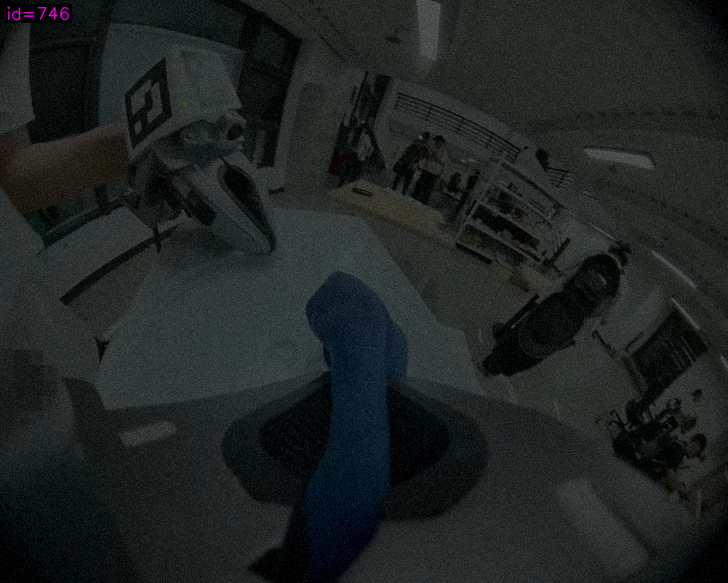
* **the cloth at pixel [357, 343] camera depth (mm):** 89
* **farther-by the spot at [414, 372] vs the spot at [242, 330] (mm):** 28
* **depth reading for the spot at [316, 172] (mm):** 2860
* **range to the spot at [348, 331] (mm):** 91
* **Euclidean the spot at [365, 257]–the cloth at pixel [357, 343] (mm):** 185
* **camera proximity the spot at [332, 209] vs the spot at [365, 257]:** spot at [365, 257]
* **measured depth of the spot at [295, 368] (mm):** 129
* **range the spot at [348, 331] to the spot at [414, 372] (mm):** 101
